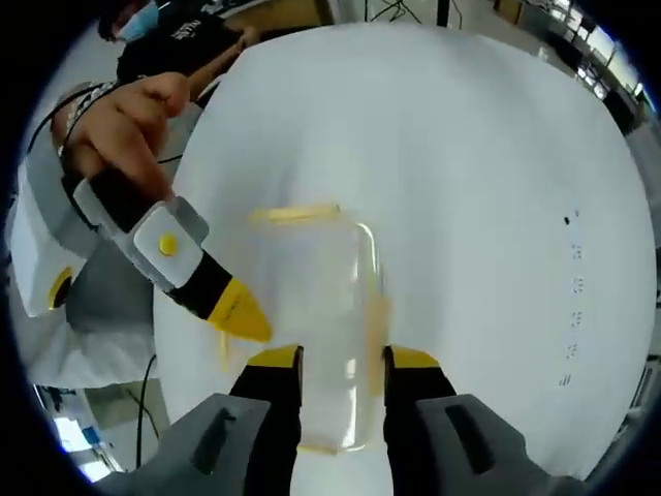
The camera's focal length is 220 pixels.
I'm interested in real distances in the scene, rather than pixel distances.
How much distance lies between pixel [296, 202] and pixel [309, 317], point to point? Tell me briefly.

About 119 mm apart.

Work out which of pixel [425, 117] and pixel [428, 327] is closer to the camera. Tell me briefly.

It's pixel [428, 327].

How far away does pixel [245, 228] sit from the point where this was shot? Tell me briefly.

232 mm.

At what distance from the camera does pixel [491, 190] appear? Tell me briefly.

Maybe 188 mm.

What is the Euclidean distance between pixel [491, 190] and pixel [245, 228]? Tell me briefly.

Approximately 277 mm.

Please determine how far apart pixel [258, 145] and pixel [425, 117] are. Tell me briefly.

About 216 mm apart.

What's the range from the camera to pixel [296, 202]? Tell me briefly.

Depth: 225 mm.

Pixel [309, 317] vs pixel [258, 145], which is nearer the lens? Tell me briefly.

That's pixel [309, 317].

